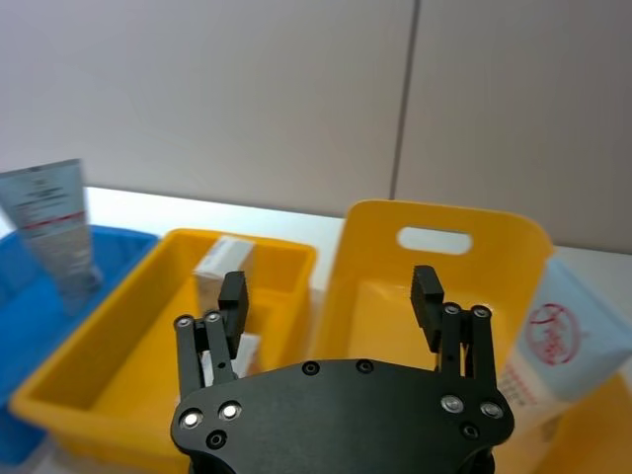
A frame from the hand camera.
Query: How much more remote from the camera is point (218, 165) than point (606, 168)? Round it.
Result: 14 cm.
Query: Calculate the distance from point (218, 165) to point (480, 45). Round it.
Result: 38 cm.
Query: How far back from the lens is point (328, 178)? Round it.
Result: 56 cm.
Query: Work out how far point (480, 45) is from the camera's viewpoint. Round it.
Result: 43 cm.
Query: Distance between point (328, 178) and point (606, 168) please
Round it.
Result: 34 cm.
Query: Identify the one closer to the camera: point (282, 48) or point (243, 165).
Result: Point (282, 48).
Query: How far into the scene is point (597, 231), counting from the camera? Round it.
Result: 50 cm.
